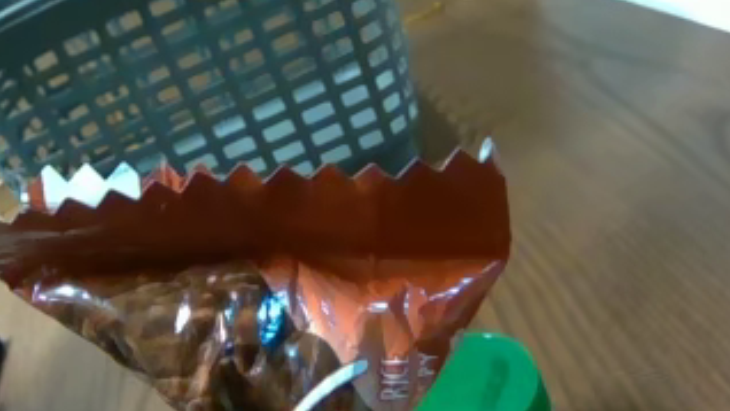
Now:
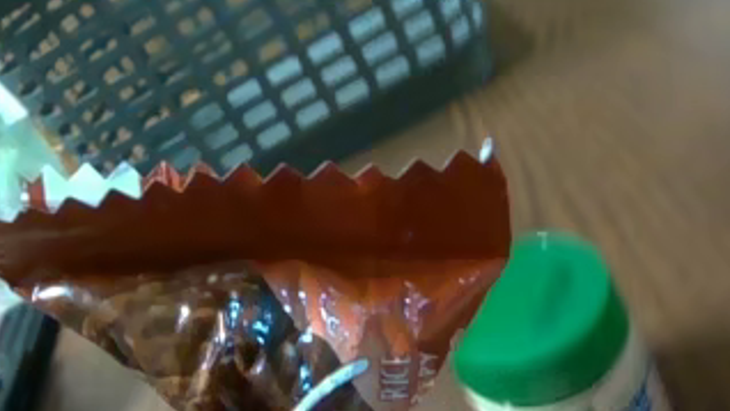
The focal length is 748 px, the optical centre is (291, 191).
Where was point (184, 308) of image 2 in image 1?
moved
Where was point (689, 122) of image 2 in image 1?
[589, 231]
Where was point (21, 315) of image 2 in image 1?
out of view
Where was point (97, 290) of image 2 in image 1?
on the gripper
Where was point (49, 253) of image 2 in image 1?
on the gripper
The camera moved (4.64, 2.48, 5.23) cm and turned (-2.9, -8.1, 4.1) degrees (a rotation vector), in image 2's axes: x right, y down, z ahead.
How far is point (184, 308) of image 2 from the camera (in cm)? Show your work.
In image 1: it moved, so can't triangulate
Estimated depth ≈ 8.7 cm
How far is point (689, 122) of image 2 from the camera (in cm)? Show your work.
In image 1: (589, 231)
Lens distortion: small
With the camera's turn undone = (589, 231) rotated by (2.9, 8.1, -4.1) degrees = (720, 168)
Shift in y = 168 - 122 = 46 px
Pixels from centre = 168 - 191 = -23 px
Depth = (focal length × move down - pixels from centre × move ahead) / shift = (748 × 2.48 - (-23) × 5.23) / 46 = (1855.04 - (-120.29)) / 46 = 1975.33 / 46 = 42.9 cm
